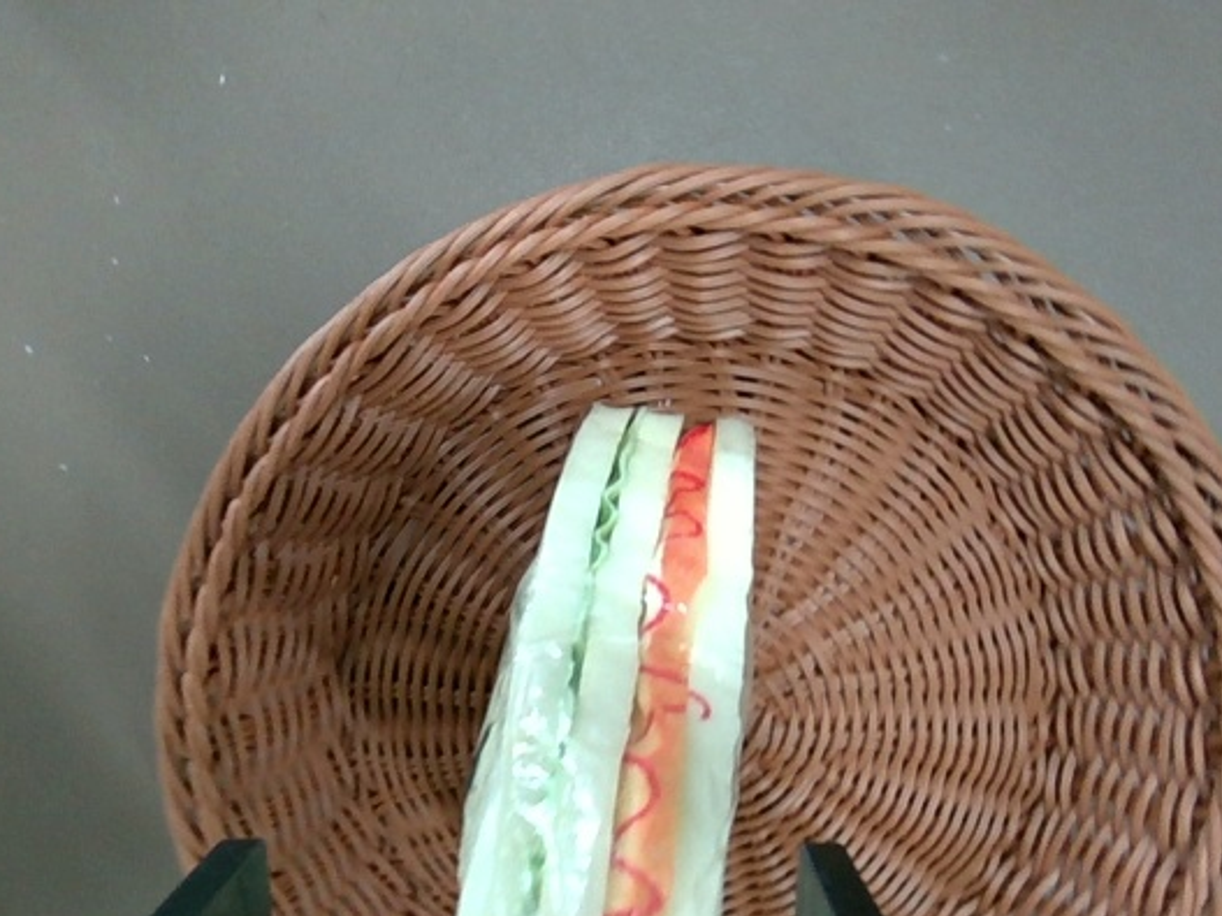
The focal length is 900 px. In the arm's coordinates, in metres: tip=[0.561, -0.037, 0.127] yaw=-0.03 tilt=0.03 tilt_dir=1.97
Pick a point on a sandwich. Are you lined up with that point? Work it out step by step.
Sandwich: pixel (613, 745)
Going straight down, the gripper lands at: (544, 828)
Offset right in the picture ≈ 0.014 m
Offset up in the picture ≈ 0.012 m
Picture right, in the arm's axes = (cos(yaw), sin(yaw)) = (cos(-0.03), sin(-0.03)) = (1.000, -0.030)
Picture up, in the arm's axes = (-sin(yaw), cos(yaw)) = (0.030, 1.000)
Move = offset right × picture right + offset up × picture up = 0.014 × (1.000, -0.030) + 0.012 × (0.030, 1.000) = (0.014, 0.012) m
New position = tip + move = (0.561, -0.037) + (0.014, 0.012) = (0.575, -0.025) m
Distance to move = √(0.014² + 0.012²) = 0.018 m
Lined up (within 0.02 m)? 0.018 < 0.02, so yes
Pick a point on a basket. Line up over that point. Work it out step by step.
Basket: pixel (1019, 462)
Going straight down, the gripper lands at: (544, 828)
Offset right in the picture ≈ 0.128 m
Offset up in the picture ≈ 0.068 m
Picture right, in the arm's axes = (cos(yaw), sin(yaw)) = (cos(-0.03), sin(-0.03)) = (1.000, -0.030)
Picture up, in the arm's axes = (-sin(yaw), cos(yaw)) = (0.030, 1.000)
Move = offset right × picture right + offset up × picture up = 0.128 × (1.000, -0.030) + 0.068 × (0.030, 1.000) = (0.130, 0.064) m
New position = tip + move = (0.561, -0.037) + (0.130, 0.064) = (0.691, 0.027) m
Distance to move = √(0.130² + 0.064²) = 0.145 m
Lined up before moving (within 0.02 m)? 0.145 ≥ 0.02, so no
